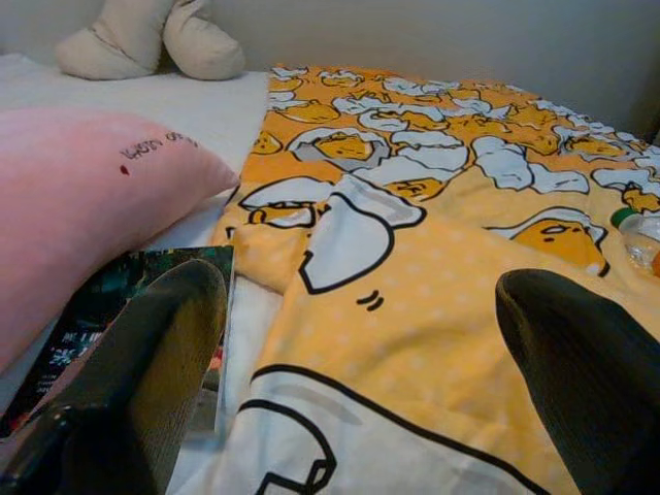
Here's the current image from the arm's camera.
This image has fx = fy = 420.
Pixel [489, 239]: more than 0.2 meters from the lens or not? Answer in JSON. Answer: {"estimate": true}
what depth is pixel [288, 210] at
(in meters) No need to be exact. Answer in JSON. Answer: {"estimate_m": 0.52}
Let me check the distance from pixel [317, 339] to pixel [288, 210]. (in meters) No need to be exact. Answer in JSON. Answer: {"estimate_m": 0.23}
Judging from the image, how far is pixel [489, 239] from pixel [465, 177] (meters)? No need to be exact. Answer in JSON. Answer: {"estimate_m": 0.26}
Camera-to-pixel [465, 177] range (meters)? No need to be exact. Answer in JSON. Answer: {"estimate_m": 0.62}
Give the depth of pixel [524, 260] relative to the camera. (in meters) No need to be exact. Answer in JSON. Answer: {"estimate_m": 0.37}
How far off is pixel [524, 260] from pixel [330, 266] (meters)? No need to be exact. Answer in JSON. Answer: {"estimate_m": 0.17}
